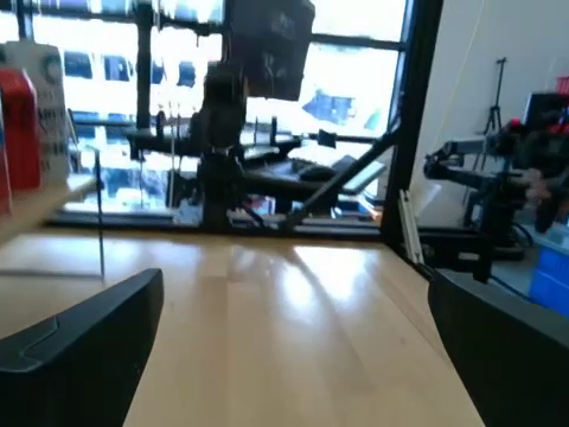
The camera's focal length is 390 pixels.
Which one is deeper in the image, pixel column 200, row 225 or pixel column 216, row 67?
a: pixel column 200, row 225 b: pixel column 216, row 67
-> a
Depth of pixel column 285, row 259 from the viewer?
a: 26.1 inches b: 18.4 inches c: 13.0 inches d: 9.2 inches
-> a
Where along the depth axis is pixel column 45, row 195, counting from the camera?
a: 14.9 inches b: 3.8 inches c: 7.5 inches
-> a
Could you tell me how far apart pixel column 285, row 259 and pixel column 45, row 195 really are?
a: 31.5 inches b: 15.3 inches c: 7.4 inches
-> b
